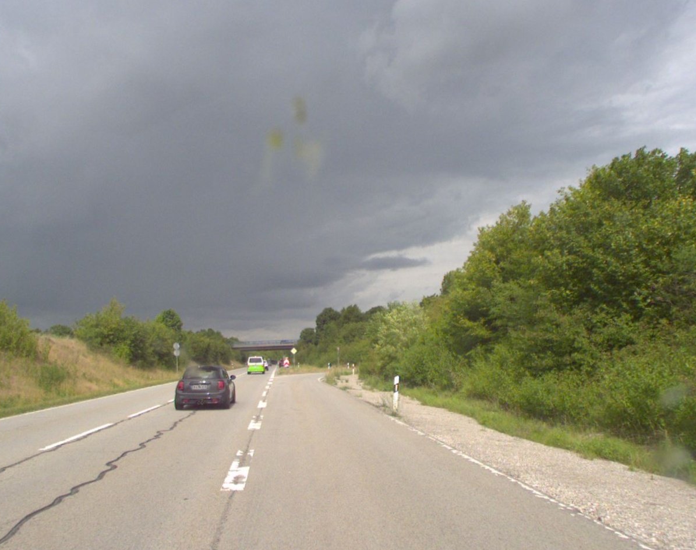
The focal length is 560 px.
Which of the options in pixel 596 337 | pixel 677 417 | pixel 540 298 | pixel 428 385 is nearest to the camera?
pixel 677 417

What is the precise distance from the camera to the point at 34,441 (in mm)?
9978

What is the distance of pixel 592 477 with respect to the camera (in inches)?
297

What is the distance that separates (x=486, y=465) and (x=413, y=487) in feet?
5.79

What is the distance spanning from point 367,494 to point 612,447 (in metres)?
5.62

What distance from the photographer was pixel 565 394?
1299 centimetres

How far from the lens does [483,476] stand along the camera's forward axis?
684 cm

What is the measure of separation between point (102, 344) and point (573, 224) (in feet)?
145

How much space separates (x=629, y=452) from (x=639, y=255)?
21.7 ft

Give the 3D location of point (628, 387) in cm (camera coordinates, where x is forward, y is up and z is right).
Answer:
(1085, -210, 509)

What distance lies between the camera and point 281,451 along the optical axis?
8.79 meters

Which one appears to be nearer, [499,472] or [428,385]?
[499,472]

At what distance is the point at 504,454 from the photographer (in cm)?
893

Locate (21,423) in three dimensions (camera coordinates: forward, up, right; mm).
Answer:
(13226, -3687, -8367)

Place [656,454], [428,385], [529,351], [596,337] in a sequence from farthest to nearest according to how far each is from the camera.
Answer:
[428,385] → [529,351] → [596,337] → [656,454]

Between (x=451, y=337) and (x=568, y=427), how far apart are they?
13.0 m

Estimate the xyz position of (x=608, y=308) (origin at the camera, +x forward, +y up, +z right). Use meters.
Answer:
(15.22, -0.94, 6.49)

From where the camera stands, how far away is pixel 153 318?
244 feet

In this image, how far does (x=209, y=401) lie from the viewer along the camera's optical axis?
52.8 feet

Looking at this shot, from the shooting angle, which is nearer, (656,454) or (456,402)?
(656,454)

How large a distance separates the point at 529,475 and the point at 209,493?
419 cm

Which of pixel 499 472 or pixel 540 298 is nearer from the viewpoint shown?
pixel 499 472

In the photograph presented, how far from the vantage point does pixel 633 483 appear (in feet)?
24.2
